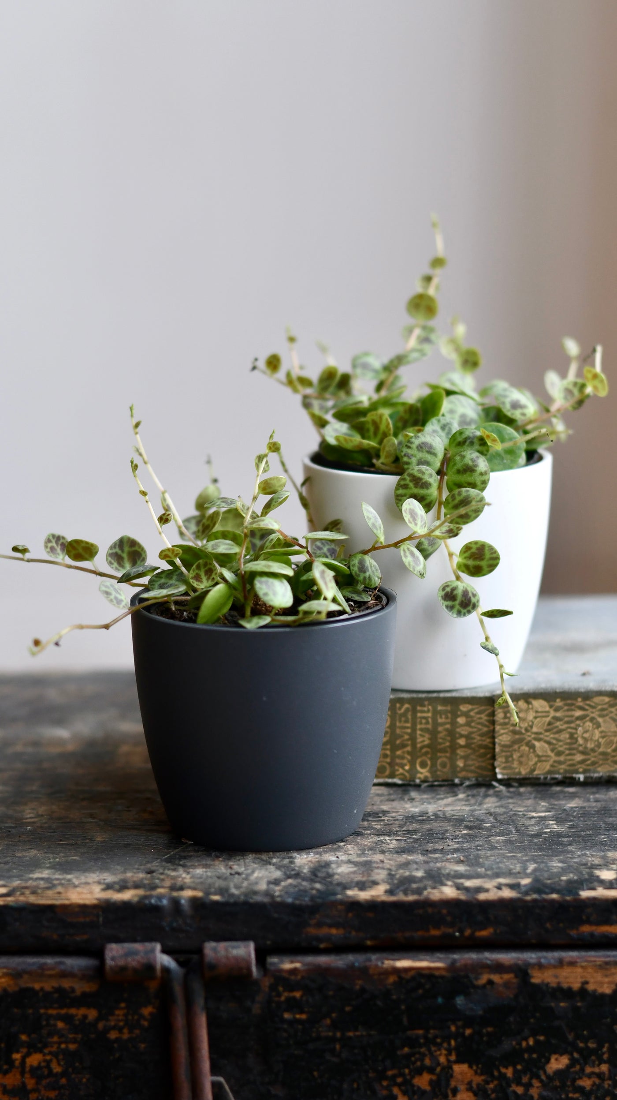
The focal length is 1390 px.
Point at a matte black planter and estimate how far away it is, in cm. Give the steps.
Pixel: (265, 726)
Opposite edges: (146, 742), (386, 709)
Size in the image = √((386 - 146)² + (742 - 709)²) = 242 px
True size ≈ 7.0 cm
Distance from the camera = focal length · true size / size in the image = 1390 · 7.0 / 242 = 40.2 cm
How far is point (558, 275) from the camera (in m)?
0.610
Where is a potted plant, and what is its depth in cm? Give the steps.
Pixel: (442, 482)
Opposite edges: (433, 218), (513, 715)
Size in the image = √((513 - 433)² + (715 - 218)²) = 503 px
True size ≈ 16.5 cm
Distance from the camera = focal length · true size / size in the image = 1390 · 16.5 / 503 = 45.6 cm
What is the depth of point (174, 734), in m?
0.402
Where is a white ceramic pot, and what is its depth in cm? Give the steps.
Pixel: (418, 600)
Opposite edges: (310, 460), (524, 647)
Size in the image = √((524 - 310)² + (647 - 460)²) = 284 px
True size ≈ 9.3 cm
Distance from the camera = focal length · true size / size in the image = 1390 · 9.3 / 284 = 45.5 cm
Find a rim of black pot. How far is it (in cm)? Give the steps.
Pixel: (272, 629)
Opposite edges: (131, 605), (395, 605)
Size in the image = 395 - 131 = 264 px
True size ≈ 7.8 cm
Distance from the camera = focal length · true size / size in the image = 1390 · 7.8 / 264 = 41.1 cm
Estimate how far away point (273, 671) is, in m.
0.391
